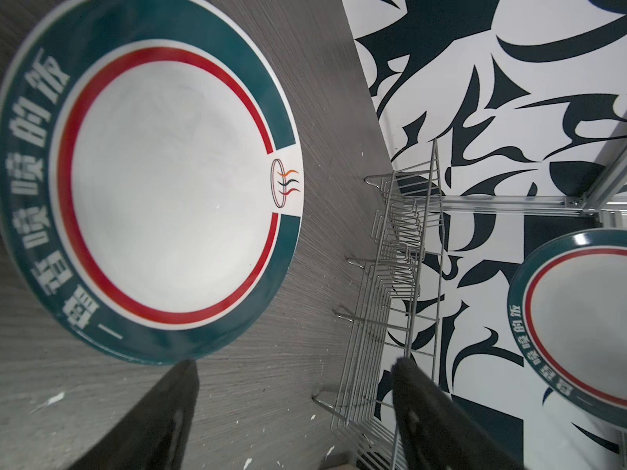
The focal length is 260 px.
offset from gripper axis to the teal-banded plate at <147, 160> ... Left by 0.08 m; up by 0.05 m
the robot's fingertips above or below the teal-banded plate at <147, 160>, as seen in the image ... Below
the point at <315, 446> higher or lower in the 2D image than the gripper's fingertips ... Lower
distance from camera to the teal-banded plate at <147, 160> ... 0.15 m
